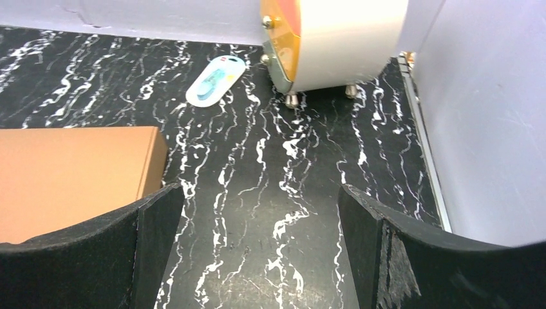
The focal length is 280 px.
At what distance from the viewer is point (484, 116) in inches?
16.02

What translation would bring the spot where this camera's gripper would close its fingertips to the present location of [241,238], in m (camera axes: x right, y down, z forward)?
(-0.038, 0.099, 0.252)

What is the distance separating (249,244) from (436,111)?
0.43 meters

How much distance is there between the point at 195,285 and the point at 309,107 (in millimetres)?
368

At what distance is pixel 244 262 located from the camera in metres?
0.38

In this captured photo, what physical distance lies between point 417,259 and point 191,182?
0.41 metres

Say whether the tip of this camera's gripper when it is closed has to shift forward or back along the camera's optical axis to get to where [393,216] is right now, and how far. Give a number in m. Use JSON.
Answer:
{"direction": "back", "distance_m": 0.054}

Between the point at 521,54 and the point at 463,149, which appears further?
the point at 463,149

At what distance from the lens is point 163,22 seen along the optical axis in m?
0.66

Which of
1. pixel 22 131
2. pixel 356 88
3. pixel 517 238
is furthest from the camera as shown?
pixel 356 88

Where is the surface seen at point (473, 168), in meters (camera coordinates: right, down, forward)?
(0.304, 0.017, 0.420)

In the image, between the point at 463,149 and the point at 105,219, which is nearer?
the point at 105,219

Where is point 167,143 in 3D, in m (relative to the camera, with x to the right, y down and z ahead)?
(-0.186, -0.024, 0.490)

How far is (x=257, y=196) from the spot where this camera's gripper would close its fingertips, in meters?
0.29

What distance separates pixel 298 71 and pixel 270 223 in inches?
9.27

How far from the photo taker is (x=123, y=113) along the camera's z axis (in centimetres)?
52.7

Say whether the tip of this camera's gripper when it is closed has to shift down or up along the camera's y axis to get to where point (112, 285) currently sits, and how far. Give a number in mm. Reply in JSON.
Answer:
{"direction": "down", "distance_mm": 21}

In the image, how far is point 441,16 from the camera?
1.815ft

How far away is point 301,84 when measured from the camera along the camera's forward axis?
0.47m

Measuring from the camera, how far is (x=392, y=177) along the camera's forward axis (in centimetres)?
46.7

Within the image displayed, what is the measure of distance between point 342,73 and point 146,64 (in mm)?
426

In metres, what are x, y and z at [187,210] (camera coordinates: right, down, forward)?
(-0.131, 0.080, 0.423)

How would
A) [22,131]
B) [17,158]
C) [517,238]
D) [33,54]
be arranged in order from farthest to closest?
[33,54]
[22,131]
[17,158]
[517,238]

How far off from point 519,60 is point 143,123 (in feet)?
1.91

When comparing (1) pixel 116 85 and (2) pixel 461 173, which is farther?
(1) pixel 116 85

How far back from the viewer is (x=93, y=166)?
1.266 feet

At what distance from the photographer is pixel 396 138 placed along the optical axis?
0.52 metres
